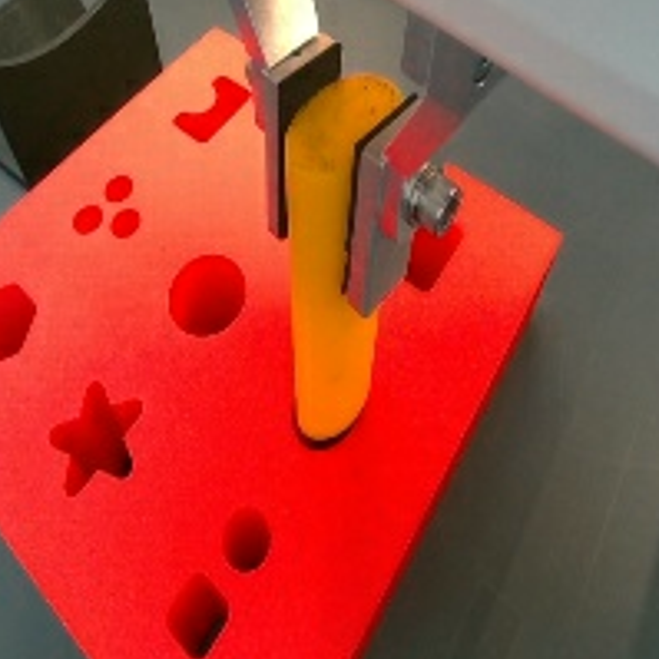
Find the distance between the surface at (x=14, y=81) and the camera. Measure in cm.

~29.1 cm

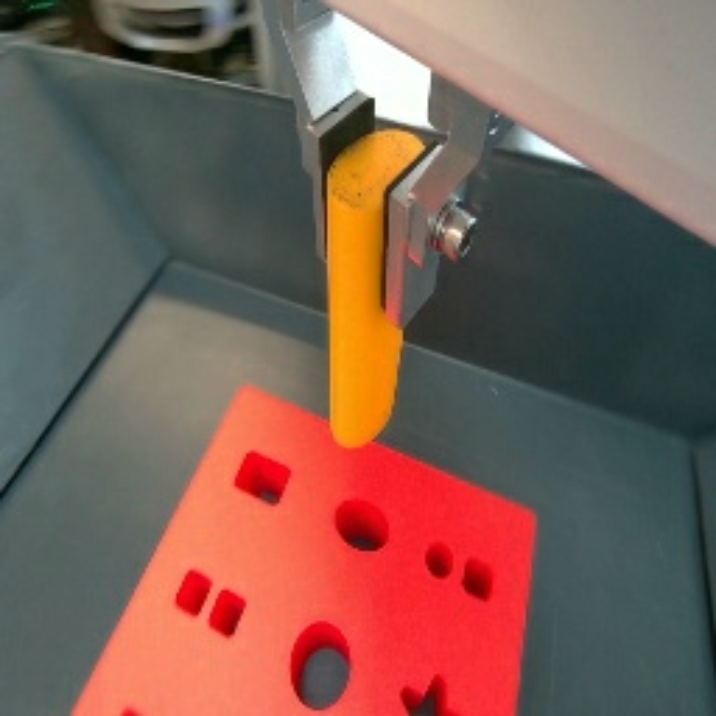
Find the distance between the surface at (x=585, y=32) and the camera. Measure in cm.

~6.0 cm

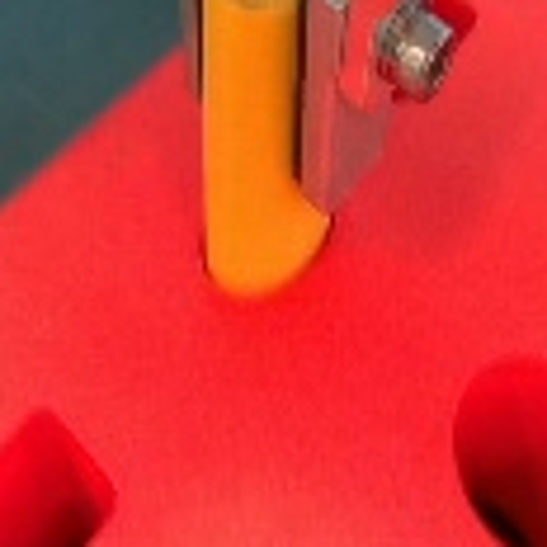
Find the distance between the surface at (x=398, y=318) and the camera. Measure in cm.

~15.6 cm

